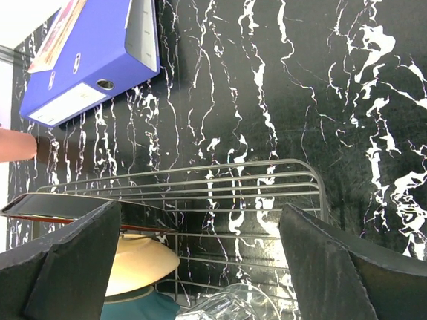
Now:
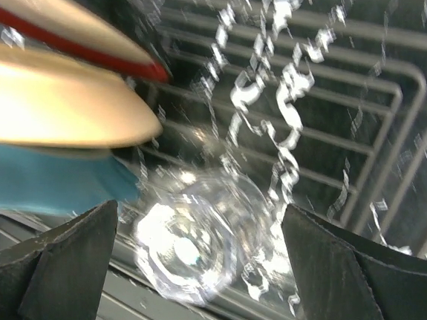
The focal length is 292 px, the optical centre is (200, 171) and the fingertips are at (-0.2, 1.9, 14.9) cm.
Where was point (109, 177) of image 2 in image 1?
[150, 309]
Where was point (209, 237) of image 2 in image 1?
out of view
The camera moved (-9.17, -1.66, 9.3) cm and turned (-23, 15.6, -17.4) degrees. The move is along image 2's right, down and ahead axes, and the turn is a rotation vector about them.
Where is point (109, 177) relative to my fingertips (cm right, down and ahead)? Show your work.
Same point in image 1: (150, 309)
Lens distortion: small
Without the rotation = (150, 309) rotated by (23, -15.6, 17.4) degrees = (48, 157)
Shift in x = 48 - 109 = -61 px
Pixels from centre = 48 - 200 = -152 px
Depth = (focal length * move right - pixels from centre * move ahead) / shift = (292 * (-9.17) - (-152) * 9.3) / (-61) = (-2677.64 - (-1413.6)) / (-61) = -1264.04 / (-61) = 20.7 cm
Right of the camera = (x - centre x) * depth / focal length = (109 - 200) * 20.7 / 292 = -6.5 cm
Down from the camera = (y - centre y) * depth / focal length = (177 - 171) * 20.7 / 292 = 0.4 cm
From the fingertips = (right, down, depth) - fingertips = (-6.5, 0.4, 20.7) - (-0.2, 1.9, 14.9) = (-6.3, -1.5, 5.8) cm
Between the fingers? no
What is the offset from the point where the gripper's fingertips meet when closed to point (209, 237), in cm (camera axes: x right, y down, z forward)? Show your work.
Same point in image 1: out of view, so can't triangulate
Estimated depth ~ 16.8 cm
Right of the camera = (x - centre x) * depth / focal length = (209 - 200) * 16.8 / 292 = 0.5 cm
Down from the camera = (y - centre y) * depth / focal length = (237 - 171) * 16.8 / 292 = 3.8 cm
From the fingertips = (right, down, depth) - fingertips = (0.5, 3.8, 16.8) - (-0.2, 1.9, 14.9) = (0.7, 1.9, 1.9) cm
Between the fingers? no
